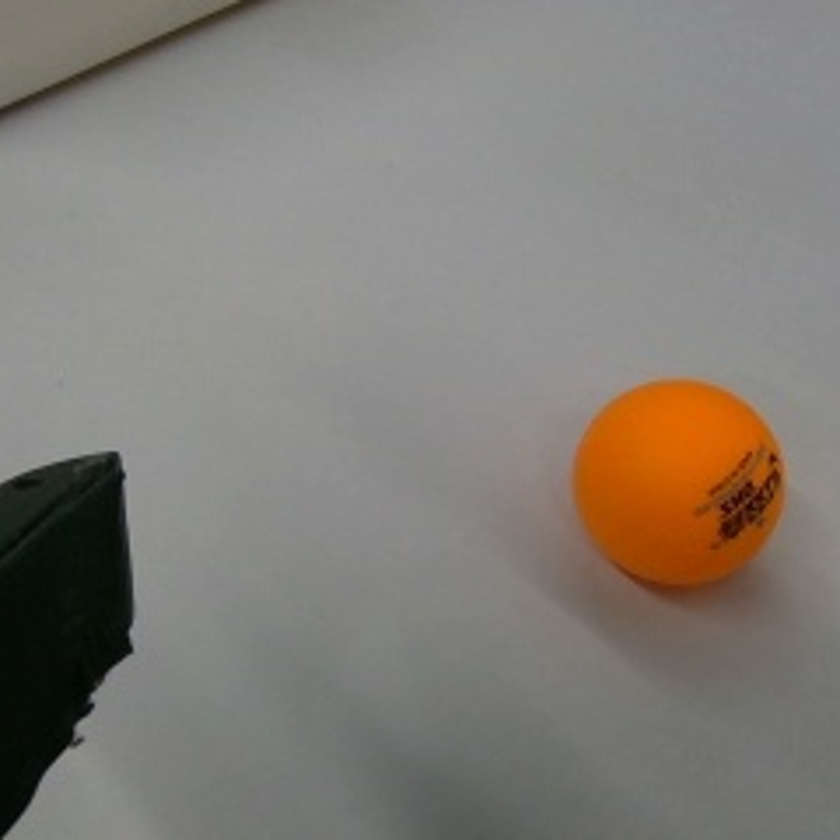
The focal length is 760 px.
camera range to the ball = 13.3 cm
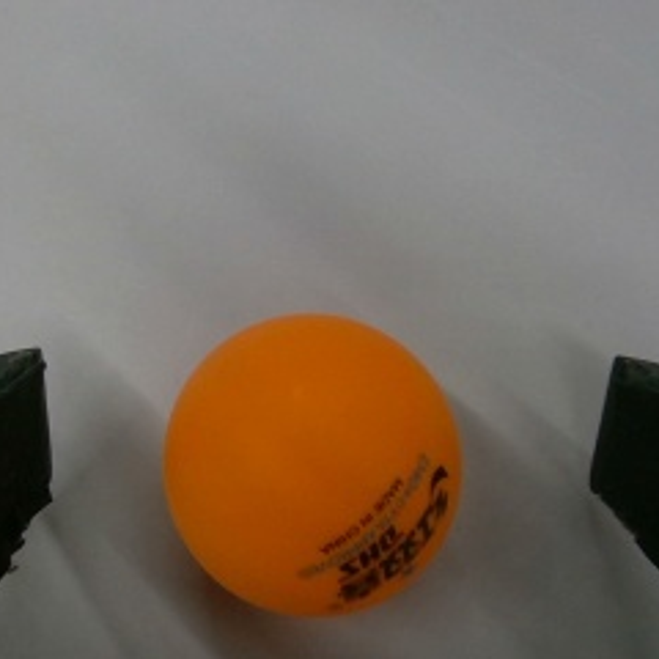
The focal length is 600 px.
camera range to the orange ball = 6.7 cm
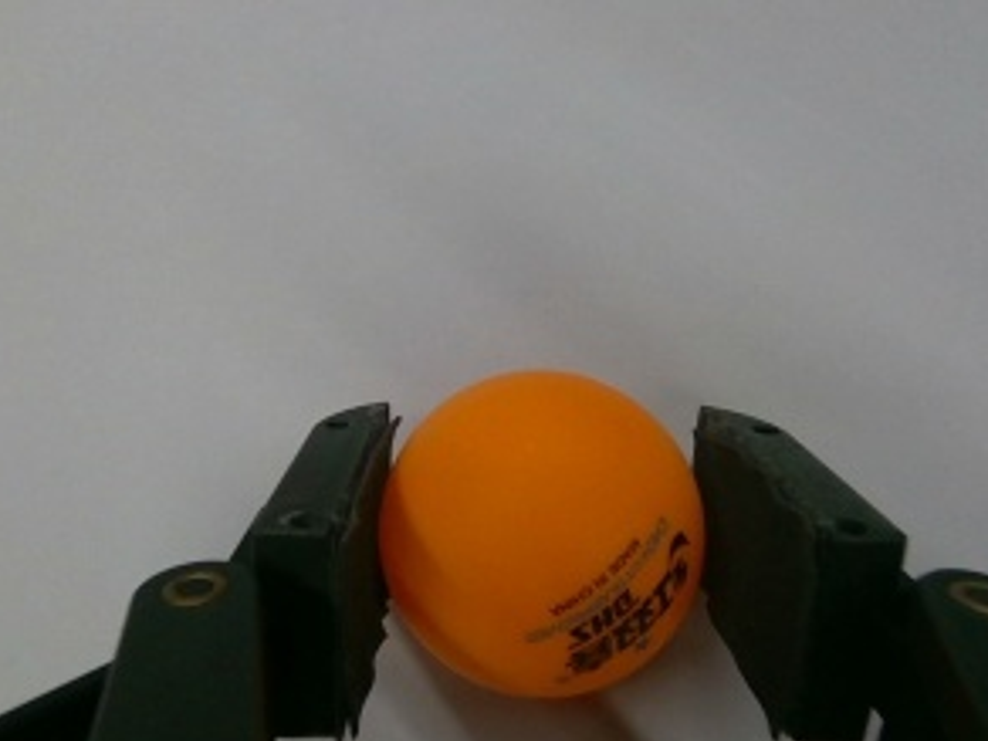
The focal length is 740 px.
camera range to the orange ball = 7.3 cm
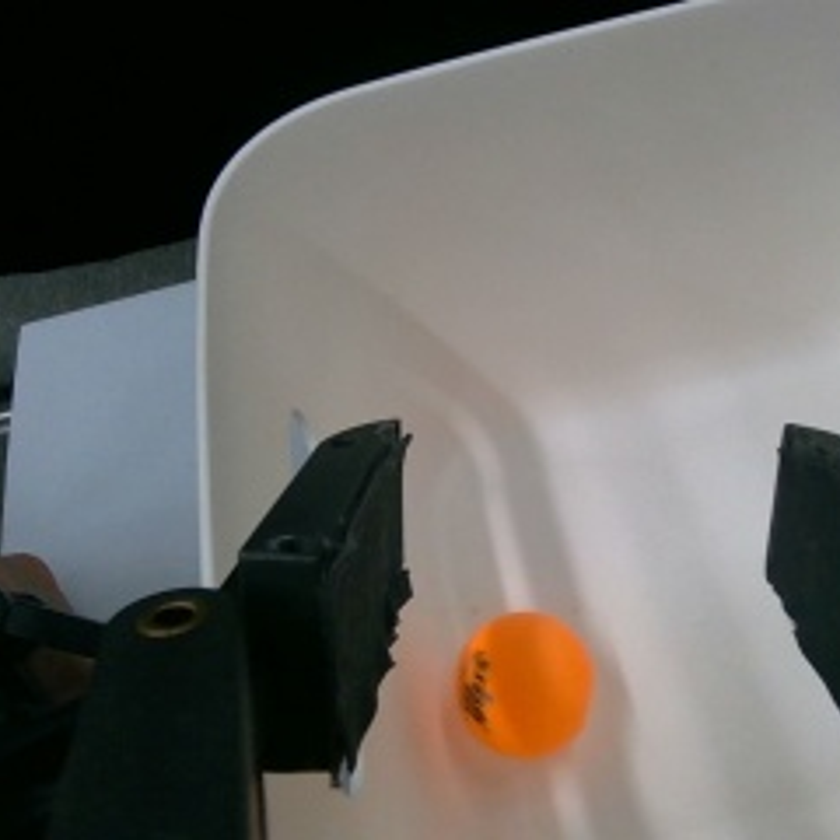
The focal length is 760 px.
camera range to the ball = 22.3 cm
